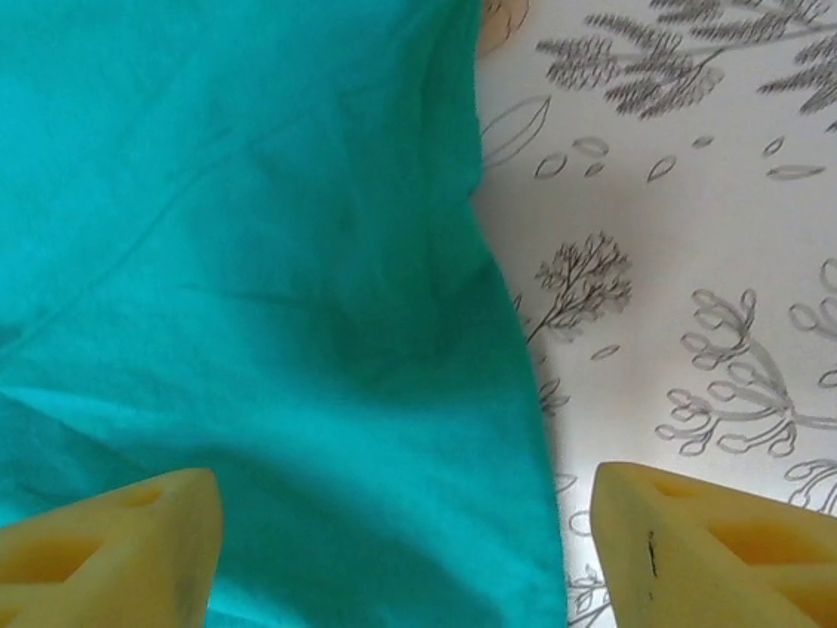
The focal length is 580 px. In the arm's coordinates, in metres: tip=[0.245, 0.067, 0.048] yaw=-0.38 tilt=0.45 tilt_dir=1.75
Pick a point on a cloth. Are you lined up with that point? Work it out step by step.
Cloth: pixel (206, 251)
Going straight down, the gripper lands at: (442, 428)
Error right in the picture ≈ -0.056 m
Error up in the picture ≈ 0.039 m
Picture right, in the arm's axes = (cos(yaw), sin(yaw)) = (cos(-0.38), sin(-0.38)) = (0.929, -0.371)
Picture up, in the arm's axes = (-sin(yaw), cos(yaw)) = (0.371, 0.929)
Move = error right * picture right + error up * picture up = -0.056 * (0.929, -0.371) + 0.039 * (0.371, 0.929) = (-0.038, 0.057) m
Target = tip + move = (0.245, 0.067) + (-0.038, 0.057) = (0.207, 0.124) m
Length of the move = sqrt((-0.038)^2 + 0.057^2) = 0.069 m
Lined up (within 0.02 m)? 0.069 >= 0.02, so no
